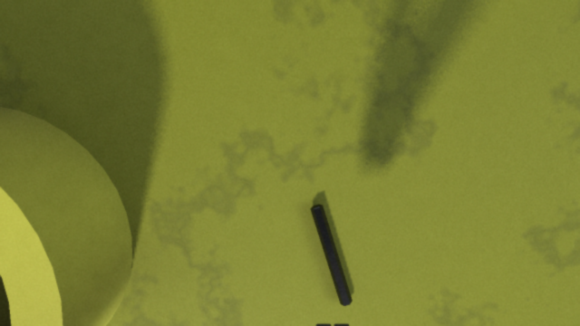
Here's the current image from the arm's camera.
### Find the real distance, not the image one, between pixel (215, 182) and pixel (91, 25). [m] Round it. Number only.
0.07

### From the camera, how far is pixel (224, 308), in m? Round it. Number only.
0.16

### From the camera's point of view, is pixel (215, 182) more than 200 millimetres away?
no

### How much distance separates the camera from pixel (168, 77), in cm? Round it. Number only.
14

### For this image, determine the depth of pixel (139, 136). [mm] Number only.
148

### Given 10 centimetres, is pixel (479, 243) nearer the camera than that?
no

